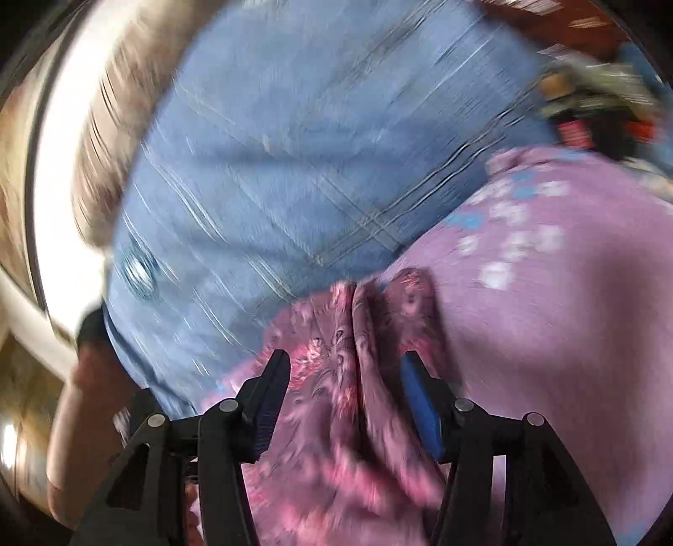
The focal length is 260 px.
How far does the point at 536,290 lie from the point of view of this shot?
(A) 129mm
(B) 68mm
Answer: A
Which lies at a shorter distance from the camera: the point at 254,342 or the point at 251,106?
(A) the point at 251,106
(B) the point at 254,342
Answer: A
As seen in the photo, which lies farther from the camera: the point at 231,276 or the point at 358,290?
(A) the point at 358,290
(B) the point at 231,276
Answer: B
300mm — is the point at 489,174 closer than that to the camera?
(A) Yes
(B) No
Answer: A
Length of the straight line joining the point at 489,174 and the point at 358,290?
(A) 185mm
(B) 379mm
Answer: A
